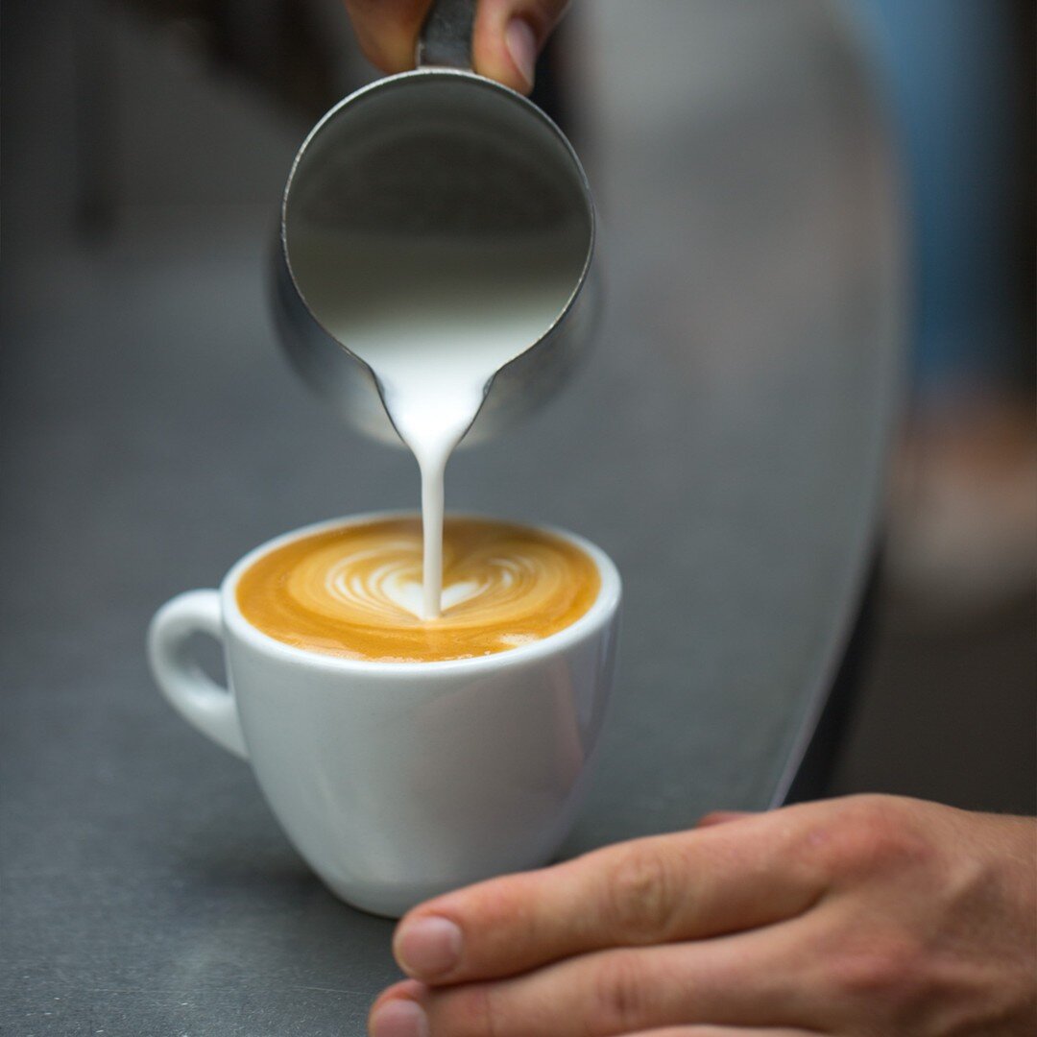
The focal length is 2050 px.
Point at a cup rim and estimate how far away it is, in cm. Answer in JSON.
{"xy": [433, 664], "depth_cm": 44.9}
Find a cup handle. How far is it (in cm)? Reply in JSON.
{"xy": [186, 669], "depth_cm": 51.6}
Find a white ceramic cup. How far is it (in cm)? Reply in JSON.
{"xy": [401, 741], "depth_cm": 45.3}
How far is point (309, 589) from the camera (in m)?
0.50
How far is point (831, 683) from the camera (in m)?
0.59
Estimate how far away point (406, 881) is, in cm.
47.5
